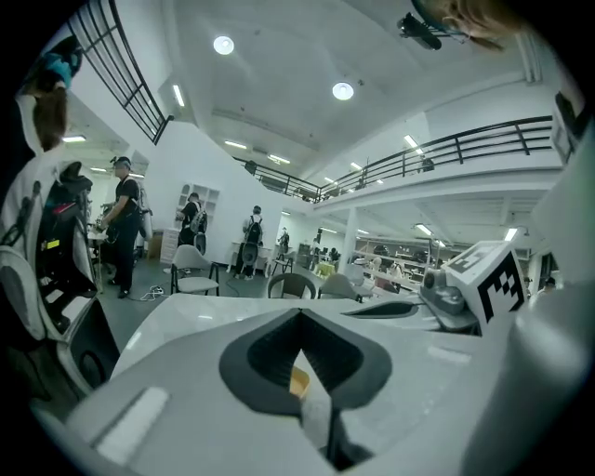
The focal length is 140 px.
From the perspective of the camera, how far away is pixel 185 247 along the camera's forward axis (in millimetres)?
1315

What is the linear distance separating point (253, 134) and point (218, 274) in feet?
21.746

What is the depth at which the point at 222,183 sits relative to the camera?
9.928ft

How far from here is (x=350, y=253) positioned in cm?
377.0

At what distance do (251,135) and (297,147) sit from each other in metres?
2.205

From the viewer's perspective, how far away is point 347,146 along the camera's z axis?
14.307 ft

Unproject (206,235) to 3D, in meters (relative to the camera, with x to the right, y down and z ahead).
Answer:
(-2.115, -0.086, 2.875)

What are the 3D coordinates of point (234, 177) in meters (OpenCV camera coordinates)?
(-1.619, -1.563, 3.170)

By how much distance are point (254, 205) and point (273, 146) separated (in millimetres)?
4525

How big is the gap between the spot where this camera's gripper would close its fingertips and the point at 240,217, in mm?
3511

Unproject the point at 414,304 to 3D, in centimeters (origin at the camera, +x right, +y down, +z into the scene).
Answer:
(13.1, 7.5, 12.6)

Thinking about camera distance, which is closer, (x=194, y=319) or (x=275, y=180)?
(x=194, y=319)

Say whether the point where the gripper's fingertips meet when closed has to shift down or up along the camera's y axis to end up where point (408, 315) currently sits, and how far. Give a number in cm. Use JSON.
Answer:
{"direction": "down", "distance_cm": 2.5}

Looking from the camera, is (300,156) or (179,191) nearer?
(179,191)

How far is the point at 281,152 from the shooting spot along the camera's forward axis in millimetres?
6423

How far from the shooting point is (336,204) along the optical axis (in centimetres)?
433.9

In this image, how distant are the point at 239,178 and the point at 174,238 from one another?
2074 millimetres

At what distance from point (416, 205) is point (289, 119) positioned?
16.807ft

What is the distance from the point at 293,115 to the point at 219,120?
3297 millimetres

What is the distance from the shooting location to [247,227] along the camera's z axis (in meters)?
3.309

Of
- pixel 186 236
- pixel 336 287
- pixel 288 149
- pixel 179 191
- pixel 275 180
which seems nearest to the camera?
pixel 336 287

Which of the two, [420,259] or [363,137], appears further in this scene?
[363,137]

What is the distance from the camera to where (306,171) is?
6.919 metres

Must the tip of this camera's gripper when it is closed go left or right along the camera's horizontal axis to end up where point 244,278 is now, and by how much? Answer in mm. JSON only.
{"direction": "left", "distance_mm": 1221}

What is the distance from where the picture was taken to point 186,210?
204.5cm

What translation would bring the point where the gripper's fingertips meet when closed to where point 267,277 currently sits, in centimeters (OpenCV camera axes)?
(-82.2, 91.4, 333.3)

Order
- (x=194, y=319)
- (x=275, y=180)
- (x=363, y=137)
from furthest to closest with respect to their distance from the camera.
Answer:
(x=275, y=180) > (x=363, y=137) > (x=194, y=319)
